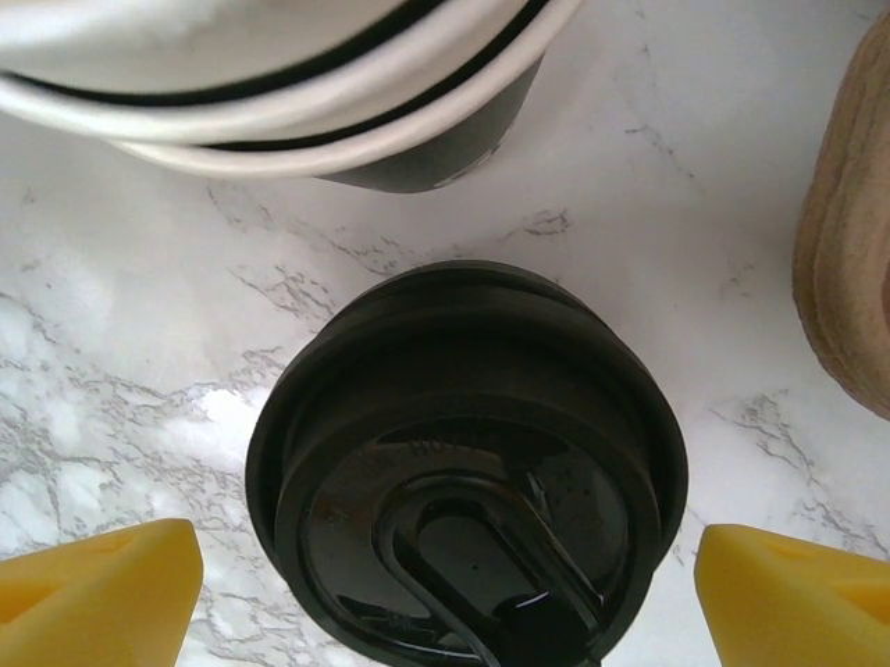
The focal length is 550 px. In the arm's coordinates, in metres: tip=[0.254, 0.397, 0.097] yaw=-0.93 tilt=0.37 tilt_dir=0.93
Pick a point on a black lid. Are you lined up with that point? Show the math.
Black lid: pixel (467, 457)
Going straight down, the gripper lands at: (450, 539)
Offset right in the image ≈ 0.003 m
Offset up in the image ≈ 0.016 m
Image right, in the arm's axes = (cos(yaw), sin(yaw)) = (cos(-0.93), sin(-0.93)) = (0.598, -0.802)
Image up, in the arm's axes = (-sin(yaw), cos(yaw)) = (0.802, 0.598)
Move = offset right × image right + offset up × image up = 0.003 × (0.598, -0.802) + 0.016 × (0.802, 0.598) = (0.015, 0.007) m
New position = tip + move = (0.254, 0.397) + (0.015, 0.007) = (0.269, 0.404) m
Distance to move = √(0.015² + 0.007²) = 0.017 m
Lined up (within 0.02 m)? 0.017 < 0.02, so yes
